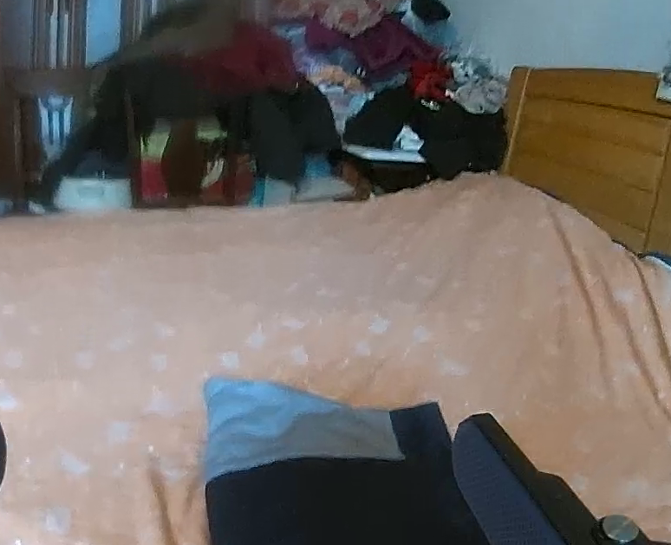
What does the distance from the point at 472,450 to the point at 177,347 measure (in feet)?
2.263

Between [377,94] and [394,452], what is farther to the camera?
[377,94]

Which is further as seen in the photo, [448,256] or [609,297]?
[448,256]

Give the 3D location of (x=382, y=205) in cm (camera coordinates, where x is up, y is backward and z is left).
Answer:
(17.9, -144.1, -13.0)

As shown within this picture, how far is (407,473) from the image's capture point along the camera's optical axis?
19.77 inches

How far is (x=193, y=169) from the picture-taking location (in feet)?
5.747

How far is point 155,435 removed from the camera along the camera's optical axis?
539mm

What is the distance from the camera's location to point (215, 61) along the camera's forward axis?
1555 millimetres

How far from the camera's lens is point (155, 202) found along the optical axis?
5.652ft

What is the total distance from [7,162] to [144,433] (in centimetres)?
180.3

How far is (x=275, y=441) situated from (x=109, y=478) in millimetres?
174

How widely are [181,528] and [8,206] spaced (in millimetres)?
1920

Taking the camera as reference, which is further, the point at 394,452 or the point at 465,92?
the point at 465,92

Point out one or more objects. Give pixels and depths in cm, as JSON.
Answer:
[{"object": "bed", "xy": [79, 327], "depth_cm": 72.7}]

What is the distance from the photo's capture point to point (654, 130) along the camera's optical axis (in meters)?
1.136

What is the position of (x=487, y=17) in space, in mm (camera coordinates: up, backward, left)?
(887, -1697, -576)

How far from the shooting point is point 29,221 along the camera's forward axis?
1137mm

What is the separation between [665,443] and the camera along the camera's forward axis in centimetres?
58.4
